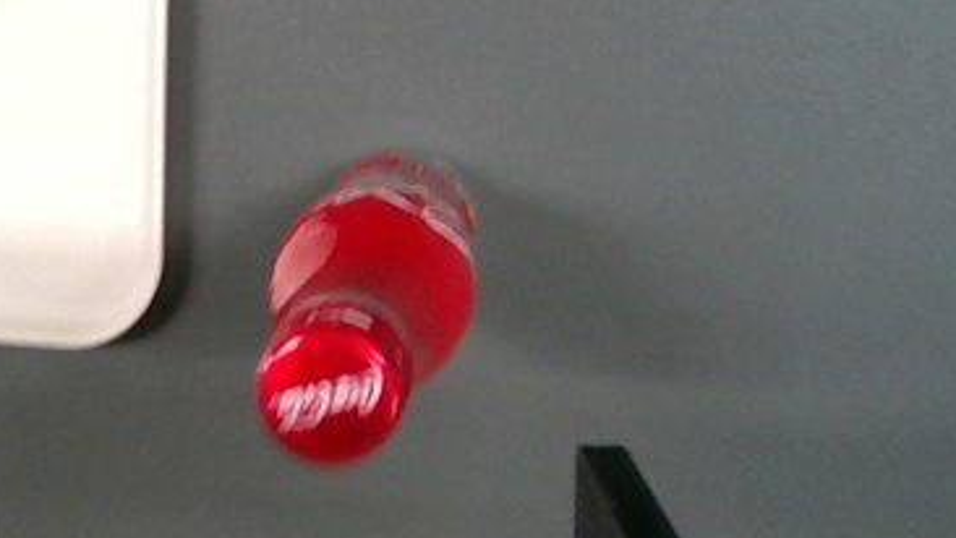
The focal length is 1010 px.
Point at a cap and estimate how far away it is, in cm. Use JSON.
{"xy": [333, 379], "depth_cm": 17.8}
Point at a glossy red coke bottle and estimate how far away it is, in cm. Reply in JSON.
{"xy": [333, 296], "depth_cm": 19.4}
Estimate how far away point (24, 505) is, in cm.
37.7
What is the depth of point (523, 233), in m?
0.35
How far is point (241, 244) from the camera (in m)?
0.36
